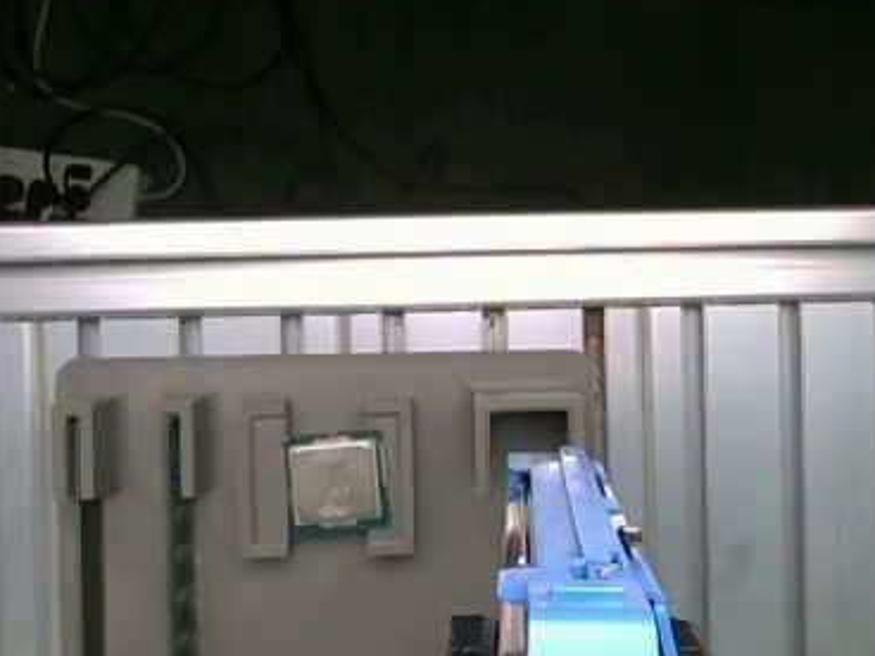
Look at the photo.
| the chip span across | 33 mm |
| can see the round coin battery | no |
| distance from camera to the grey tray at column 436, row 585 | 362 mm |
